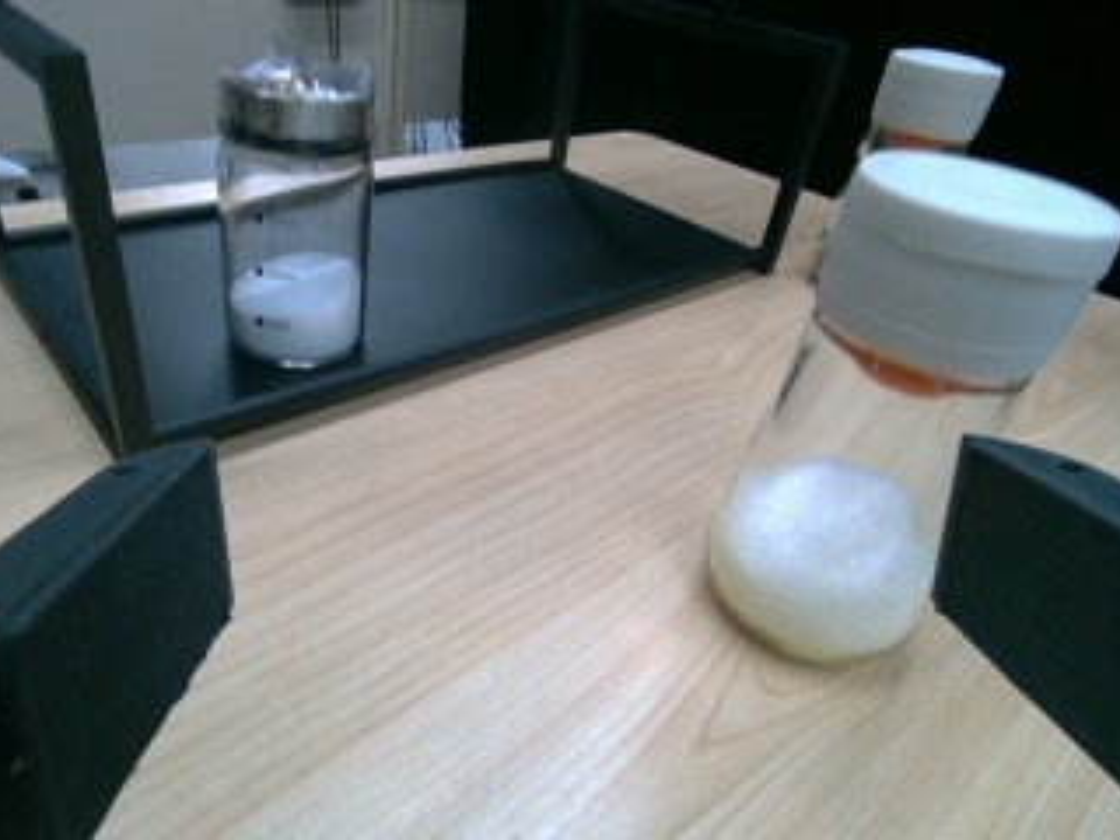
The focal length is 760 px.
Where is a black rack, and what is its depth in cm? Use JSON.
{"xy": [519, 253], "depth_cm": 46.7}
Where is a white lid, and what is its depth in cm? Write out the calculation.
Location: (936, 92)
Edges: (884, 79), (985, 107)
Size in the image = sqrt((985 - 884)^2 + (107 - 79)^2) = 105 px
Physical size ≈ 5.2 cm
Distance from the camera = focal length * physical size / size in the image = 760 * 5.2 / 105 = 37.6 cm
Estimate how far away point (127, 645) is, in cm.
7.2
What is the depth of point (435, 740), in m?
0.197
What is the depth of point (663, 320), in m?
0.447
